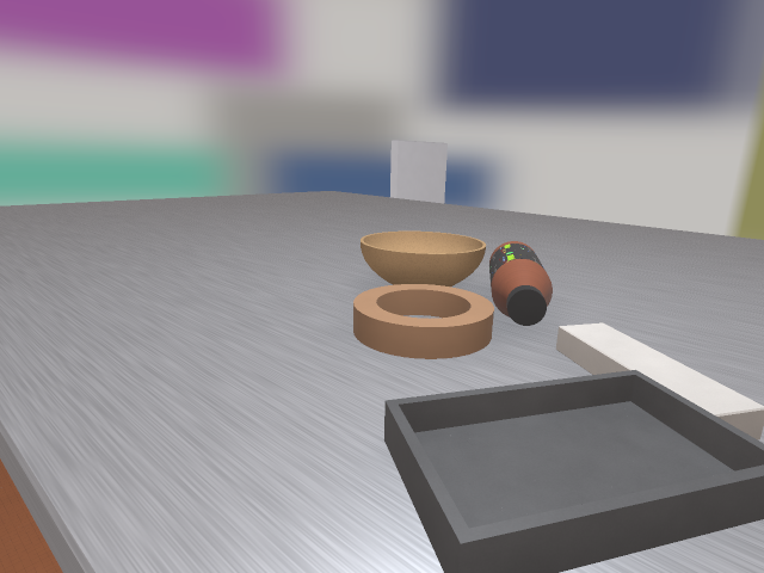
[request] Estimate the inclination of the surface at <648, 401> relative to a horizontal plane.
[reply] 90 deg
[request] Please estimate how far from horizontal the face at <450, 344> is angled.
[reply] 90 deg
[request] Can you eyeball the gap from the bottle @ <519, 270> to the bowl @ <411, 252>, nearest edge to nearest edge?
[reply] 0.9cm
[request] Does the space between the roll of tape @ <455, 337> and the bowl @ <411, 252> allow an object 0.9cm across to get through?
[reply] yes
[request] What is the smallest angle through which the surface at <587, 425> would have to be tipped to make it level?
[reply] 0 deg
